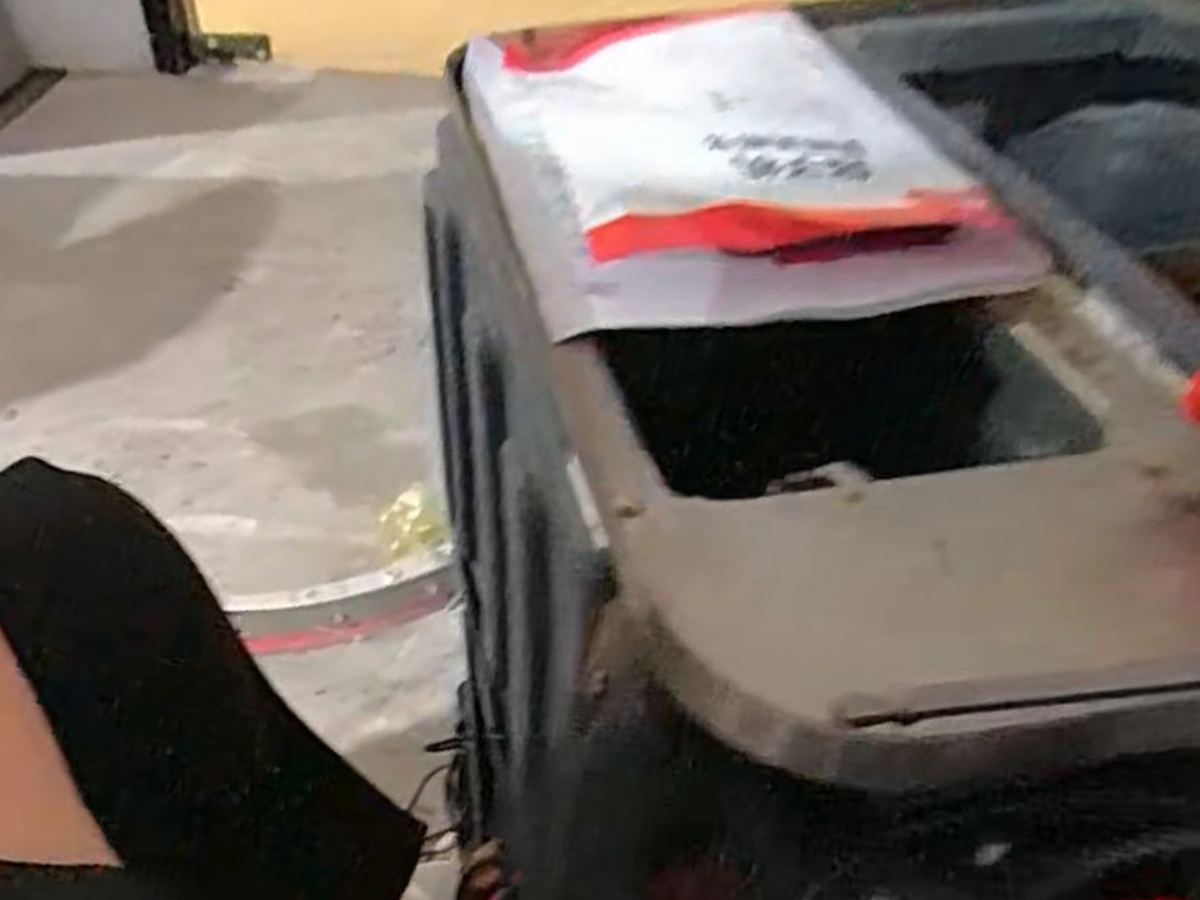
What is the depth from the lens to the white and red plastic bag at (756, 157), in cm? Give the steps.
Edges: (541, 311), (1048, 259)
Real size parallel to the image plane: about 17.1 cm
Size in the image = sqrt((1048 - 541)^2 + (311 - 259)^2) = 510 px
Focal length: about 1030 px
Distance = focal length * real size / size in the image = 1030 * 17.1 / 510 = 34.5 cm
